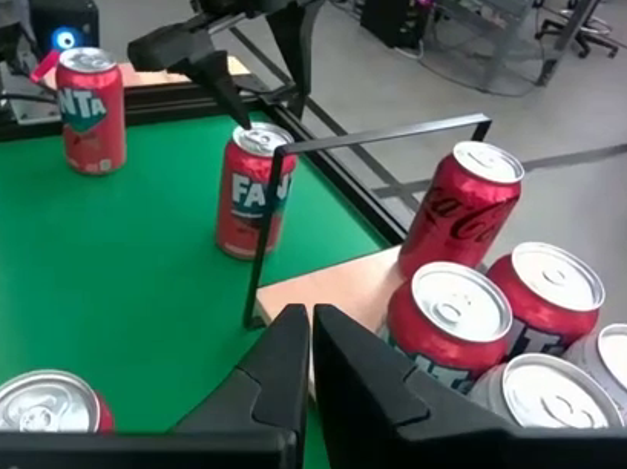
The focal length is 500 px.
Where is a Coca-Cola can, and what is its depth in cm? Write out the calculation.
Location: (474, 193)
Edges: (424, 200), (497, 232)
Size in pixels = √((497 - 424)² + (232 - 200)²) = 80 px
Actual size ≈ 6.0 cm
Depth = focal length · actual size / size in pixels = 500 · 6.0 / 80 = 37.5 cm
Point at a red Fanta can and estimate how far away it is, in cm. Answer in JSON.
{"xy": [252, 143], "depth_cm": 43.0}
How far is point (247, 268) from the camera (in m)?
0.488
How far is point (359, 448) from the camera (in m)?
0.072
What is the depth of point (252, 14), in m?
0.355
